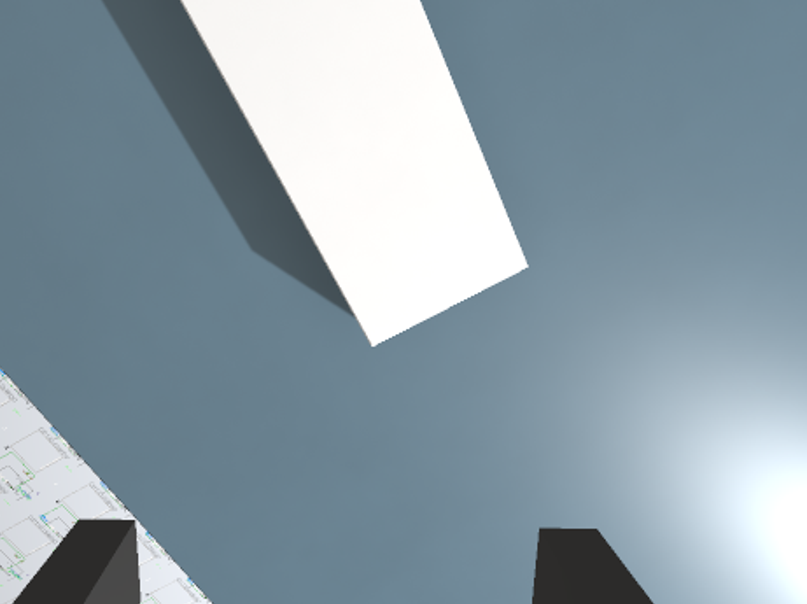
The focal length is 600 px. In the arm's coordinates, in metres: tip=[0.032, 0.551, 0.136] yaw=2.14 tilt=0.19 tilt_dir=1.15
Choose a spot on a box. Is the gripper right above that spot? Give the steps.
Box: pixel (347, 100)
Where the gripper would land: (296, 259)
Offset right in the image ≈ 0.023 m
Offset up in the image ≈ 0.084 m
Image right, in the arm's axes = (cos(yaw), sin(yaw)) = (cos(2.14), sin(2.14)) = (-0.539, 0.842)
Image up, in the arm's axes = (-sin(yaw), cos(yaw)) = (-0.842, -0.539)
Move = offset right × image right + offset up × image up = 0.023 × (-0.539, 0.842) + 0.084 × (-0.842, -0.539) = (-0.083, -0.026) m
Target = tip + move = (0.032, 0.551) + (-0.083, -0.026) = (-0.051, 0.525) m
Length of the move = √((-0.083)² + (-0.026)²) = 0.087 m
Lined up (within 0.02 m)? 0.087 ≥ 0.02, so no
